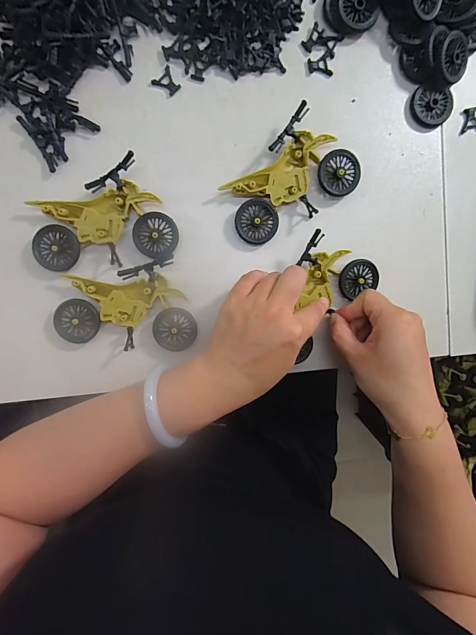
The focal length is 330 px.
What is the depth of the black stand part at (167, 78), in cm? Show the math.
Edge pixels: (153, 78), (171, 96)
Physical span ≈ 2.2 cm
Apparent span = √((171 - 153)² + (96 - 78)²) = 25 px
Distance = focal length × physical span / apparent span = 330 × 2.2 / 25 = 29.0 cm
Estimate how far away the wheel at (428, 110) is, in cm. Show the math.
Edge pixels: (408, 107), (453, 107)
Physical span ≈ 4.0 cm
Apparent span = 453 - 408 = 45 px
Distance = focal length × physical span / apparent span = 330 × 4.0 / 45 = 29.3 cm
